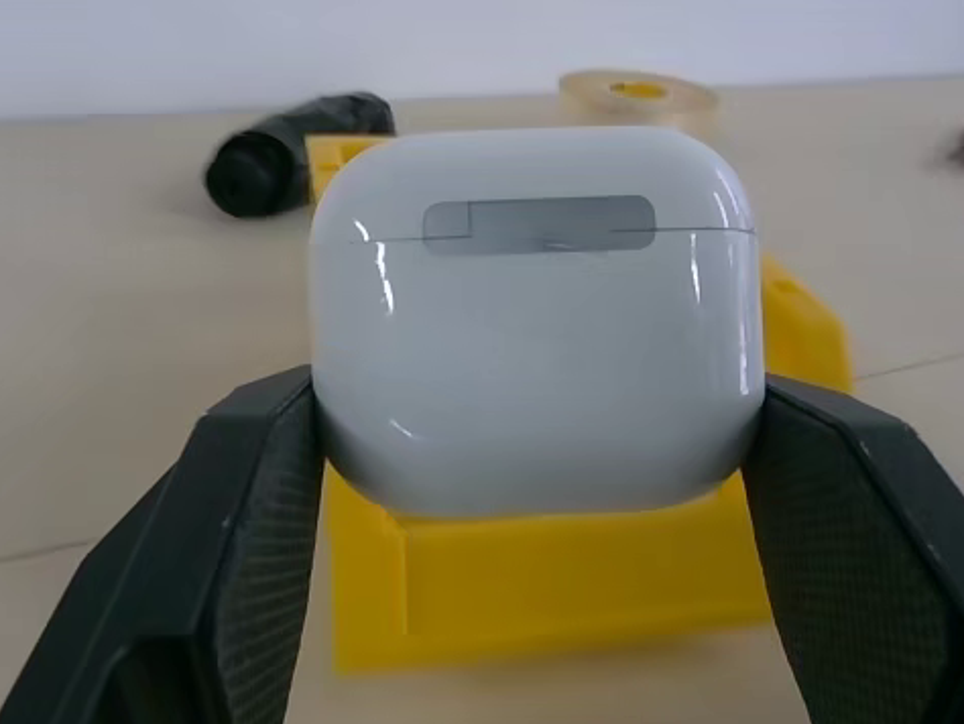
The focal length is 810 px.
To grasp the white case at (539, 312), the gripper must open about 5.0cm.
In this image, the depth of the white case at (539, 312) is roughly 8.9cm.
